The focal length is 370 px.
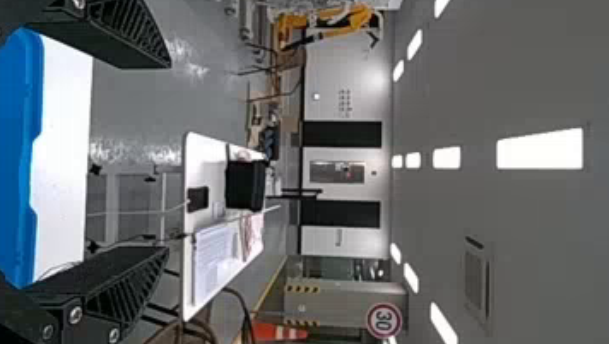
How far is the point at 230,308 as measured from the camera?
4.332 metres

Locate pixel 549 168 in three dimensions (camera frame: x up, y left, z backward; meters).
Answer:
(0.026, -1.782, -2.694)

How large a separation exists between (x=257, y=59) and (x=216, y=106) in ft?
5.848

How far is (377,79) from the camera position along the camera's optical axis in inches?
359.56

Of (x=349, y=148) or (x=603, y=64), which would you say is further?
(x=349, y=148)

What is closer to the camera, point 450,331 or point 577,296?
point 577,296

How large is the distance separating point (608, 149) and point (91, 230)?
9.110 ft

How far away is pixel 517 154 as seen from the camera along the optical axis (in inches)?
124.15

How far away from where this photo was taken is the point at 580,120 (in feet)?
7.749

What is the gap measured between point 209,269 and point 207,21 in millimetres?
2614

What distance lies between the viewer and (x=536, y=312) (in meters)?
2.896

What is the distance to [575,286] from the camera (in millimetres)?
2422

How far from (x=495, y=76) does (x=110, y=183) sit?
3.565 m

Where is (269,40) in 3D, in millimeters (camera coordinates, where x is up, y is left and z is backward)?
(2026, 540, -5594)

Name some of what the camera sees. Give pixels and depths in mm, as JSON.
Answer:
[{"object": "blue bin wall", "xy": [14, 160], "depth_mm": 390}]

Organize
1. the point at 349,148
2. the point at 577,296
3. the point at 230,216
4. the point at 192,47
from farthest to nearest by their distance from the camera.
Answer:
the point at 349,148
the point at 192,47
the point at 577,296
the point at 230,216

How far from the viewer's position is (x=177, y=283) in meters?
2.665

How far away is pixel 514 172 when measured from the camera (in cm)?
322.8
